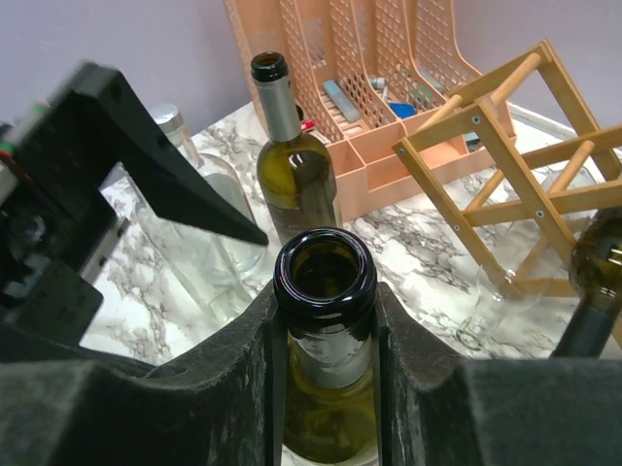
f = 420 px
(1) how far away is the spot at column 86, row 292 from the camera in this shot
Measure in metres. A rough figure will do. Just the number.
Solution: 0.23
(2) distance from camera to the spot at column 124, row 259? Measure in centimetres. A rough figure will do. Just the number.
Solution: 62
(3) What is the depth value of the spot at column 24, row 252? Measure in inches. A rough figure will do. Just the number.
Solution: 8
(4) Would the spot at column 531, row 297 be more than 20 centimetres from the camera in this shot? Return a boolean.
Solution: true
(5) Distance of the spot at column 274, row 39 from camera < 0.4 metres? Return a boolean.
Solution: false
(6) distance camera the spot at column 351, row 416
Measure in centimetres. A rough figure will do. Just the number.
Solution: 14
